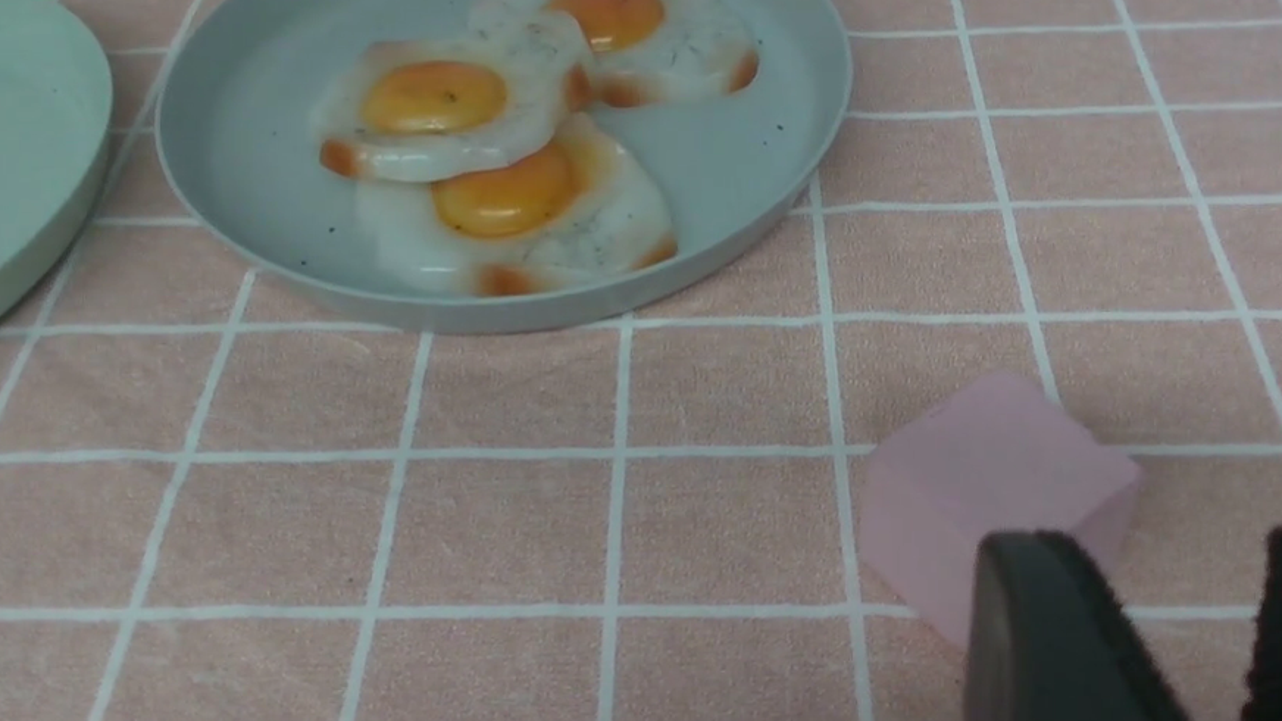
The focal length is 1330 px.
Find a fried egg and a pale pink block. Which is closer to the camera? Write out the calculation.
Fried egg: at (552, 222), depth ≈ 33.0 cm
Pale pink block: at (996, 465), depth ≈ 23.7 cm
Depths: 23.7 < 33.0
Closer: pale pink block
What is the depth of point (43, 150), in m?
0.37
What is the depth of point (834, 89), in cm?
36.4
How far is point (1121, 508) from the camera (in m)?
0.24
